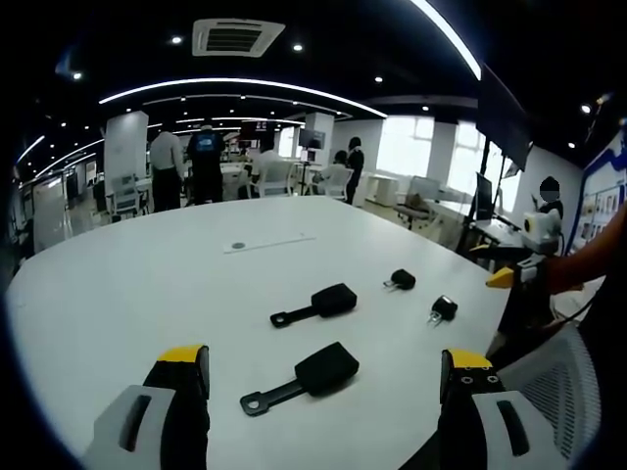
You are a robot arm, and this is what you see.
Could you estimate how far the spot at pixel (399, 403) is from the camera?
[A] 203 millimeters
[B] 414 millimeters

A

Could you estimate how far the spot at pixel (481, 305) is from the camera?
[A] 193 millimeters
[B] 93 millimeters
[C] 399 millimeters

C

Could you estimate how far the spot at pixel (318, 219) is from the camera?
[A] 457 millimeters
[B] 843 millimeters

B

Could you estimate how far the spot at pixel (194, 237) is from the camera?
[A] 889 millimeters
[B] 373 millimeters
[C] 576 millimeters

C

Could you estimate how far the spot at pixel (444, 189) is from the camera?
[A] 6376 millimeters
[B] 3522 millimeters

B

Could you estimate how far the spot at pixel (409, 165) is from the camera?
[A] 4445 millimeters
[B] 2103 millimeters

A

